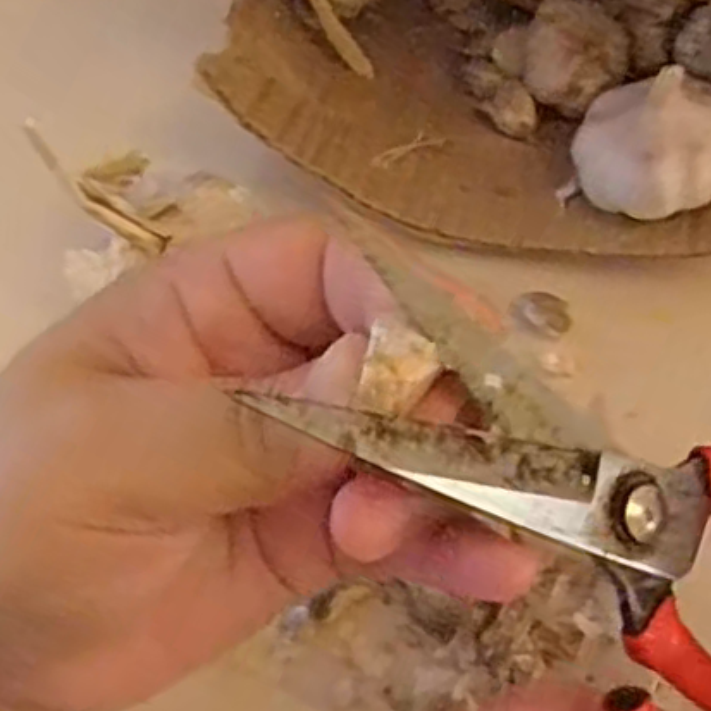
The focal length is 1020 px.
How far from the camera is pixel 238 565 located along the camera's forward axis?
0.683 ft

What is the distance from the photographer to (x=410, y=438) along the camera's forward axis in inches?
5.92

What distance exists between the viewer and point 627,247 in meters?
0.359

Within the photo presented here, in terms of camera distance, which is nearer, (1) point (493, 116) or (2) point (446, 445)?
(2) point (446, 445)

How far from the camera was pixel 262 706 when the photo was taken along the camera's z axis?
0.962 feet

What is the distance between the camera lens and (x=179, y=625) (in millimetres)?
209

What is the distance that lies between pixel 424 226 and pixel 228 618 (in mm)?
198

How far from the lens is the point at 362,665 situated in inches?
11.93

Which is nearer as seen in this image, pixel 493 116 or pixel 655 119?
pixel 655 119

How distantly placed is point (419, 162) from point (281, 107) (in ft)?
0.182

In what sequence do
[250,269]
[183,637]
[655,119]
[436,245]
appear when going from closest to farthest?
1. [250,269]
2. [183,637]
3. [655,119]
4. [436,245]

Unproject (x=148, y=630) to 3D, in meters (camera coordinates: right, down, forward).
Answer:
(-0.041, 0.055, 0.206)

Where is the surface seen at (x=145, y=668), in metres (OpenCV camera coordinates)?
(-0.043, 0.064, 0.210)

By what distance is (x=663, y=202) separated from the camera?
34.2 cm

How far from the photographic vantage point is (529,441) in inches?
6.41

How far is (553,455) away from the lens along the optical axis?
16.4 centimetres

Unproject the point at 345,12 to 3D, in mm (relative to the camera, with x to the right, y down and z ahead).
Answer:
(-4, -139, 417)

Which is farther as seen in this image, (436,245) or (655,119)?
(436,245)

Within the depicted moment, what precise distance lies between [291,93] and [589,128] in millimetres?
114

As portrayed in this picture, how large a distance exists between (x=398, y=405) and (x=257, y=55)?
273 millimetres

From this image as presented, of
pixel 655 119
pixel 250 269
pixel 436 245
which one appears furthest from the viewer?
pixel 436 245

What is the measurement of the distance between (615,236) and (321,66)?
0.140 m

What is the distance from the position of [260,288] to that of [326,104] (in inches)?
8.95
